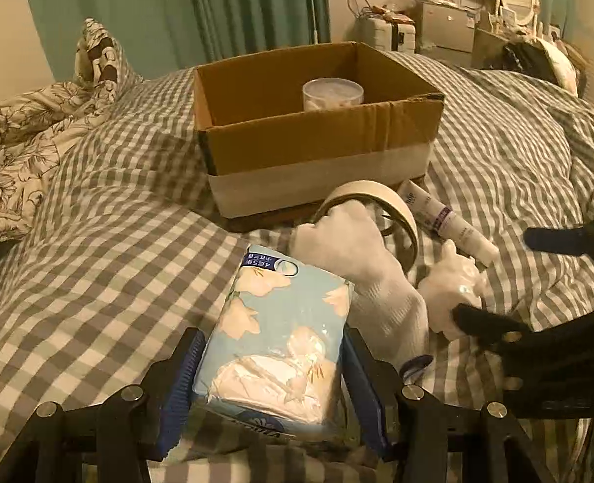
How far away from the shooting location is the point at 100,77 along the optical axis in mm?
402

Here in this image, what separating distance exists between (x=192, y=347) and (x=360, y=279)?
0.385ft

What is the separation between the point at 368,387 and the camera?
8.2cm

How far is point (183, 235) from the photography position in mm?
207

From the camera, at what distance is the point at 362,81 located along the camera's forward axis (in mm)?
363

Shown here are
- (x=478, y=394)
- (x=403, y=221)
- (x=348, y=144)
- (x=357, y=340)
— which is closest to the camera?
(x=357, y=340)

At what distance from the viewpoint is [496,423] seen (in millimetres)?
58

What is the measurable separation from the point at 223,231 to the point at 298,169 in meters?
0.080

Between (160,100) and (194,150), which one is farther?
(160,100)

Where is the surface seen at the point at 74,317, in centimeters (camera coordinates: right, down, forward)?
(-10.9, 3.6, 11.6)

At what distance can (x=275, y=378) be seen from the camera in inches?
3.52

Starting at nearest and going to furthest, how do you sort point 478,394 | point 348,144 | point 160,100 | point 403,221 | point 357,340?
point 357,340 → point 478,394 → point 403,221 → point 348,144 → point 160,100

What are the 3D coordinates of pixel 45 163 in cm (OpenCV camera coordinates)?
(-36.6, -12.3, 32.3)

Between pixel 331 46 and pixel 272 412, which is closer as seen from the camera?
pixel 272 412

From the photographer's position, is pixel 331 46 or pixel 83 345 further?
pixel 331 46

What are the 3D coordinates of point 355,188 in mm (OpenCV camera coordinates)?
(43, -39, 217)

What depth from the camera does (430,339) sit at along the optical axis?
20.2cm

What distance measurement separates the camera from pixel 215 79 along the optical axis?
0.323 m

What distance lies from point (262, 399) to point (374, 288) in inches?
4.65

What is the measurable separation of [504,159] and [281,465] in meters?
0.439

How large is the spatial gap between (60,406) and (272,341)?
2.86 inches

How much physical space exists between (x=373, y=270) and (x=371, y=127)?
11.7cm

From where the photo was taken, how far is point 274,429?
0.084m
